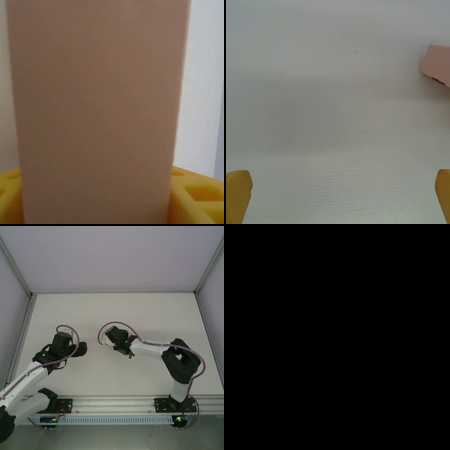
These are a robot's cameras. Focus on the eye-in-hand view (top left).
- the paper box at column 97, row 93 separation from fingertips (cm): 5.3
